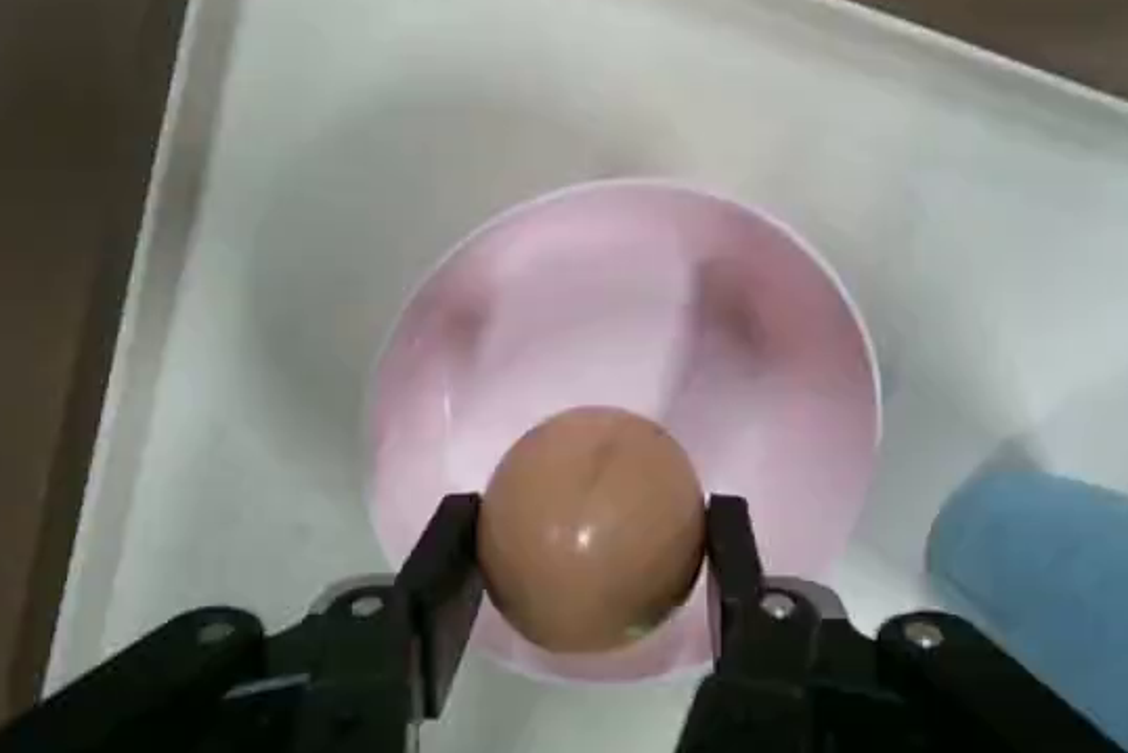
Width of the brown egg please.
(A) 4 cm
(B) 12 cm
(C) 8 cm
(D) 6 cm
A
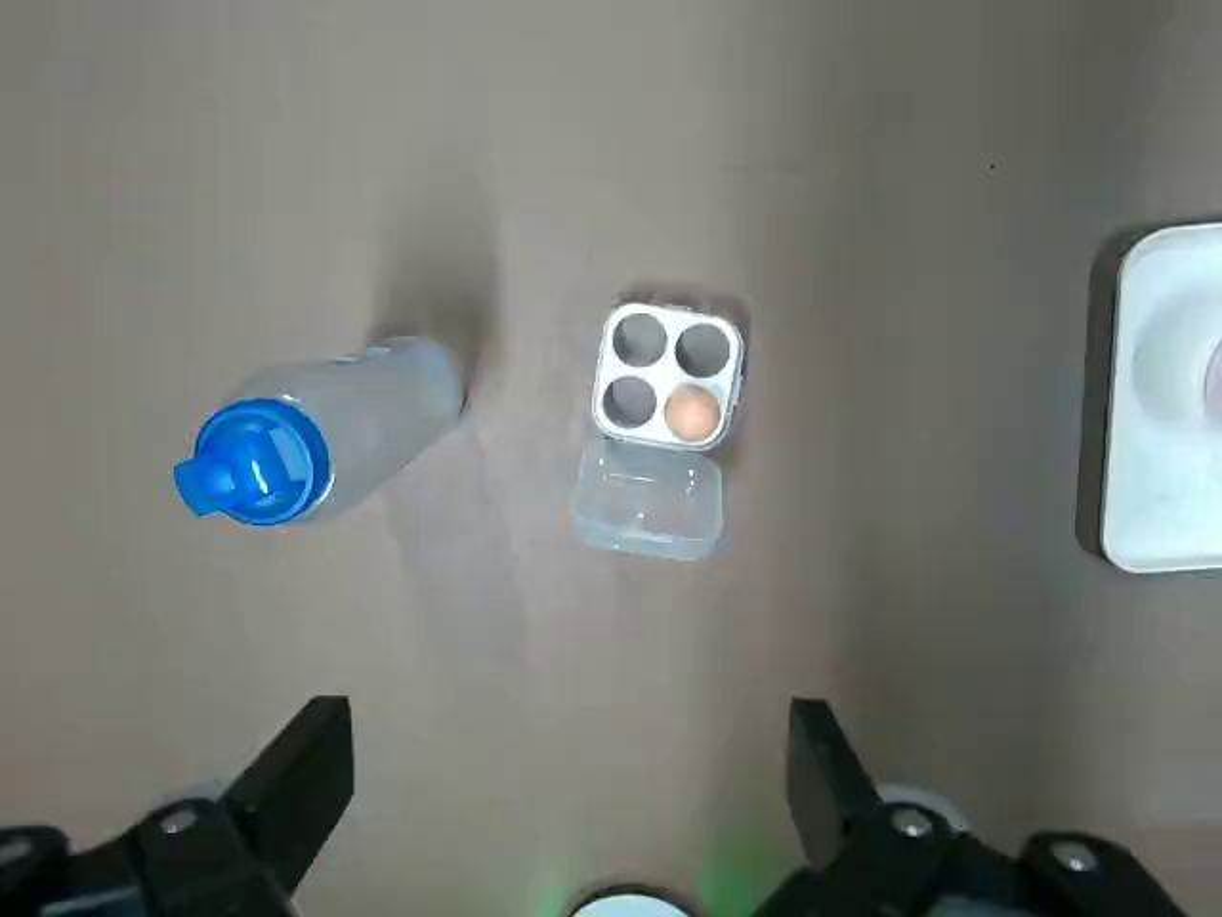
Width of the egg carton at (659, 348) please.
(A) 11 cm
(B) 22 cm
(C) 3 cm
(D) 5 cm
A
